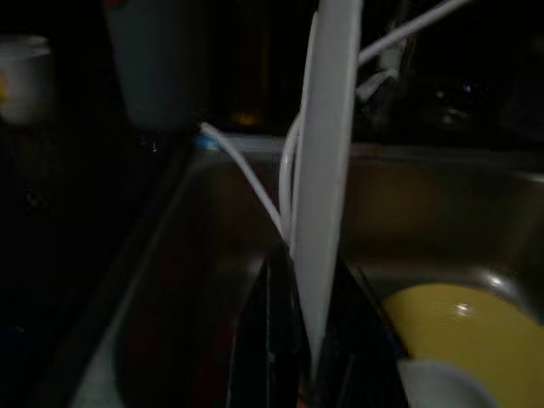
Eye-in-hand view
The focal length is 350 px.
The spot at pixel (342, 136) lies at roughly 62 millimeters from the camera.
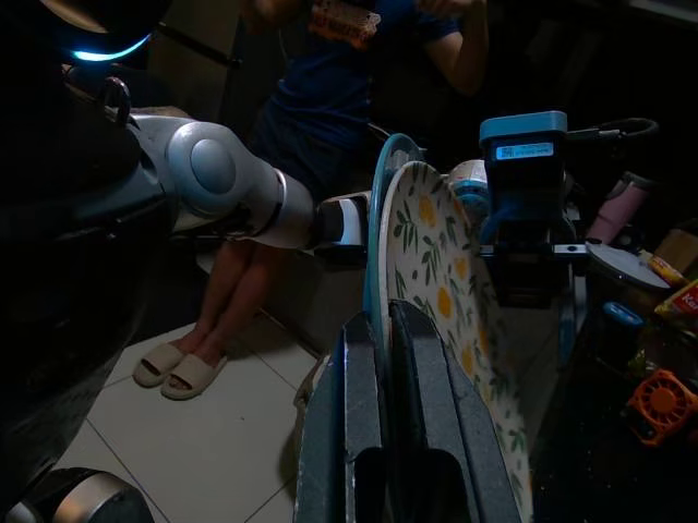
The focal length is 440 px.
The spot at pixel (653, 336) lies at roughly 843 millimeters from the camera.
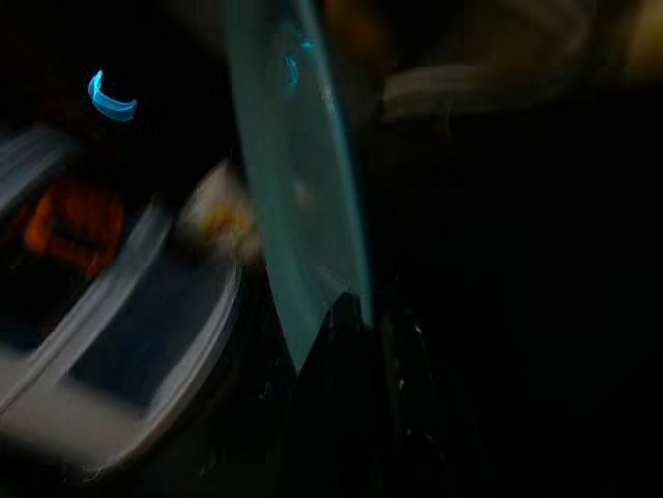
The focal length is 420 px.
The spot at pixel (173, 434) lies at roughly 365 millimeters from the camera.
